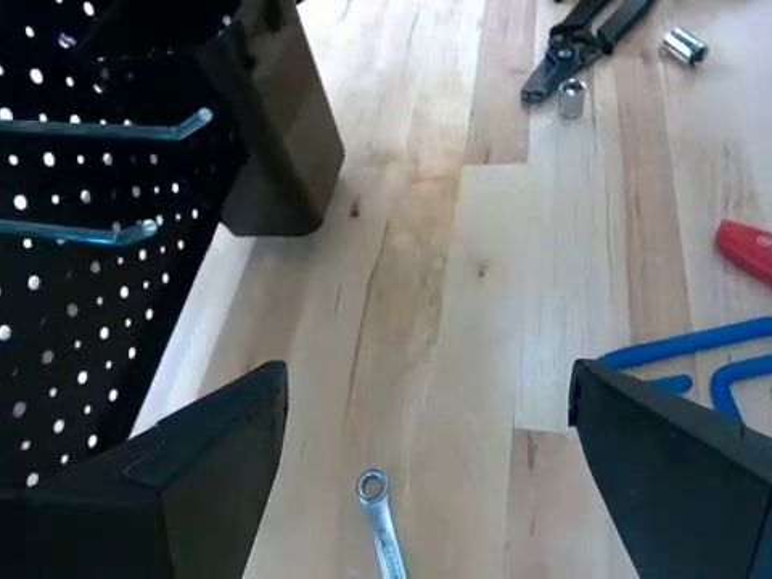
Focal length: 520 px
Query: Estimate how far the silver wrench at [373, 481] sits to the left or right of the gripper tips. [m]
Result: left 0.018 metres
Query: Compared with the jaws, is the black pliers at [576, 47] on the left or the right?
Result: right
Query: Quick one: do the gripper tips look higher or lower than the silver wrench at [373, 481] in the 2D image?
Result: higher
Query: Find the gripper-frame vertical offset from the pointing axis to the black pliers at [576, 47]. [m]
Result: up 0.096 metres
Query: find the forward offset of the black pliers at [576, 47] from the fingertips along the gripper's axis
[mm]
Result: 330 millimetres
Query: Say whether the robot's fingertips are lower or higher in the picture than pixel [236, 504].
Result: higher
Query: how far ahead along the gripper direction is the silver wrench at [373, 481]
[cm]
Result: 11.5 centimetres
